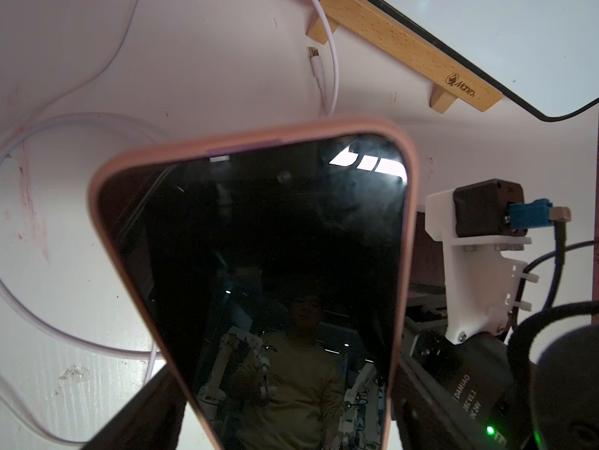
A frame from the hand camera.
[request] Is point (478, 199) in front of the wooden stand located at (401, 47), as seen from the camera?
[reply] Yes
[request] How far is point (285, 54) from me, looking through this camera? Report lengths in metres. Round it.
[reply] Looks like 0.23 metres.
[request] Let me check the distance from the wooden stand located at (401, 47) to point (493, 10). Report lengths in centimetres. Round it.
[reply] Around 7 centimetres, point to point.
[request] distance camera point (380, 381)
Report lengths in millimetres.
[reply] It's 88 millimetres away.
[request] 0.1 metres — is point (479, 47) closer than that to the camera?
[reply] No
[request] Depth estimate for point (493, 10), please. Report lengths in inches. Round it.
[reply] I'd estimate 8 inches.
